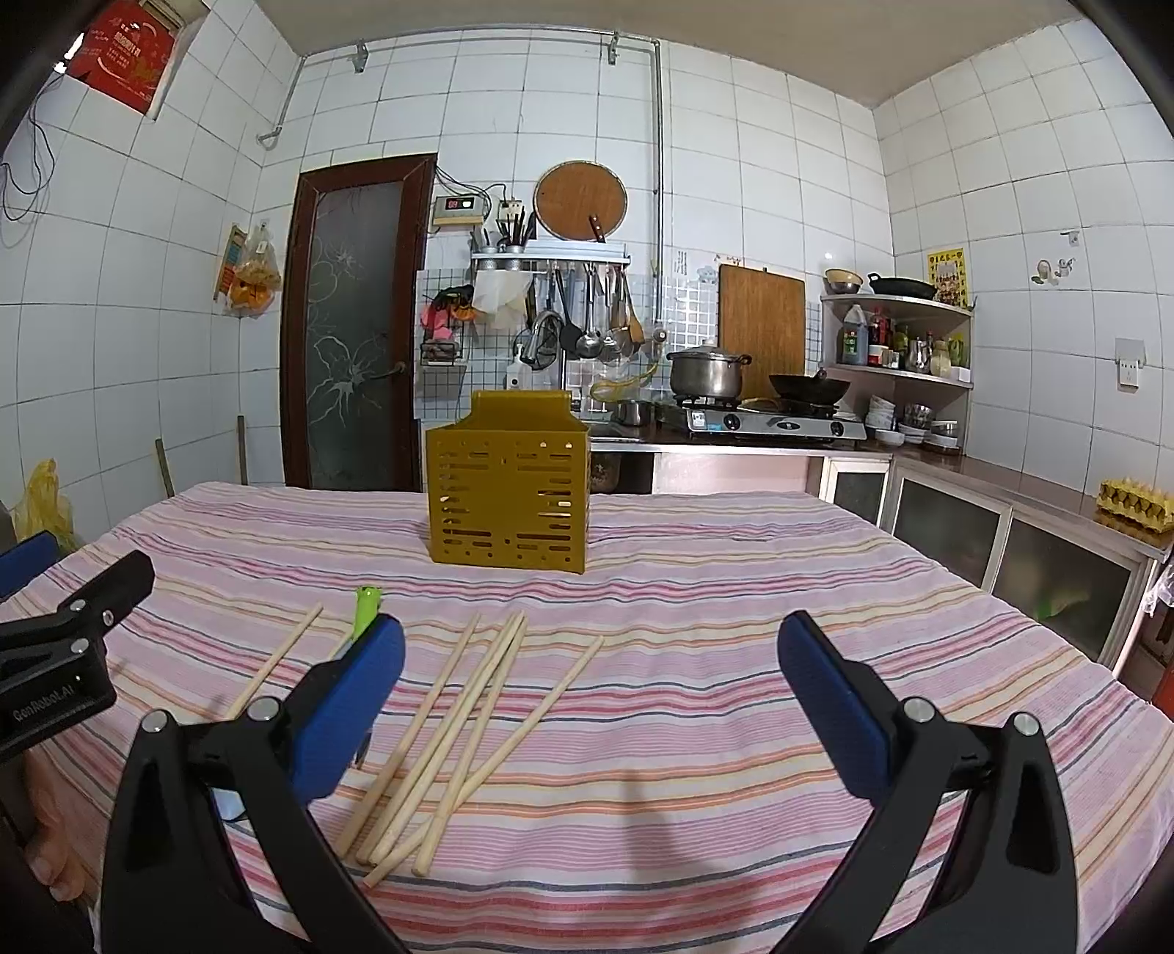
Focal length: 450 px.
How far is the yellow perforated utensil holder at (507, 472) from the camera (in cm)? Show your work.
Real size ≈ 15.1 cm
Edges: (428, 480), (588, 482)
Size in pixels = √((588 − 428)² + (482 − 480)²) = 160 px
Distance from the camera = focal length × real size / size in pixels = 450 × 15.1 / 160 = 42.5 cm
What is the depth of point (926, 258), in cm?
156.1
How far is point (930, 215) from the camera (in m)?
1.454
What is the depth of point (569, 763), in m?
0.192
